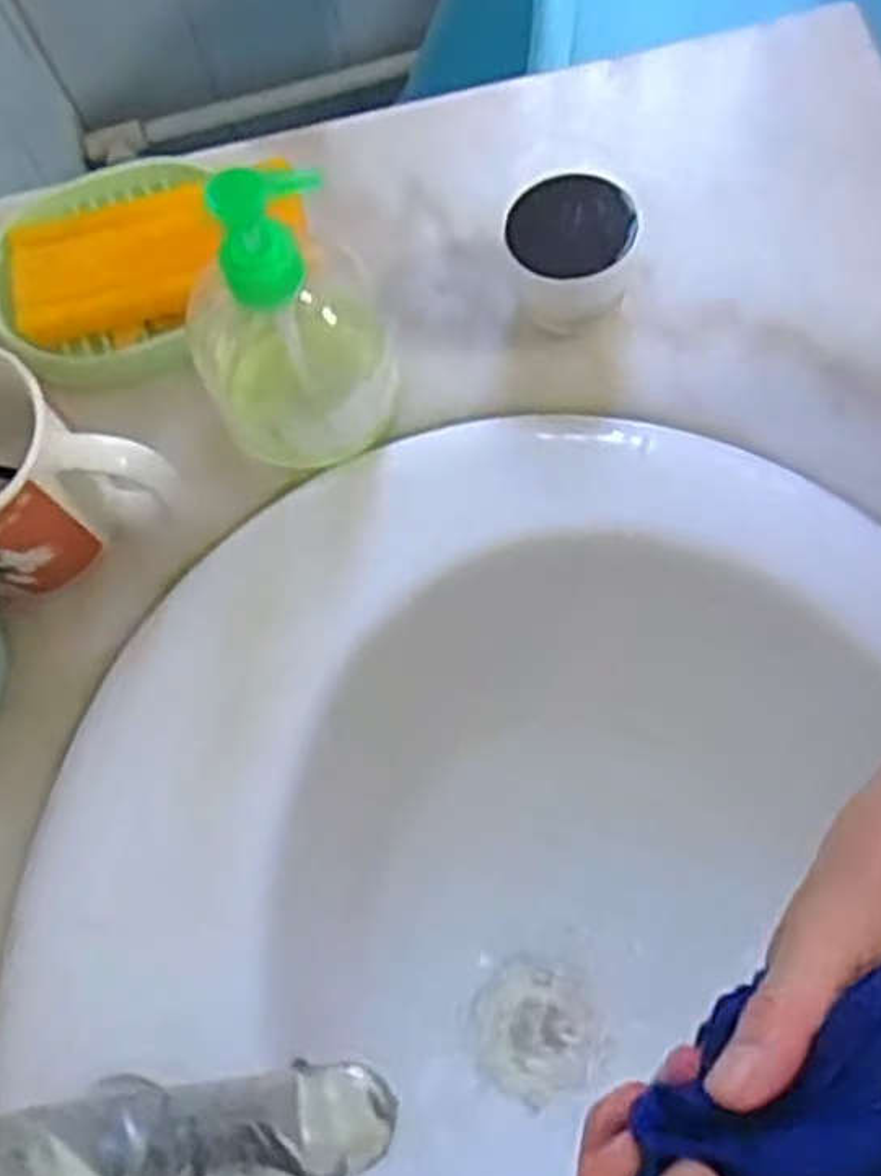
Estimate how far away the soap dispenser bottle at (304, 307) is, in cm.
50.9
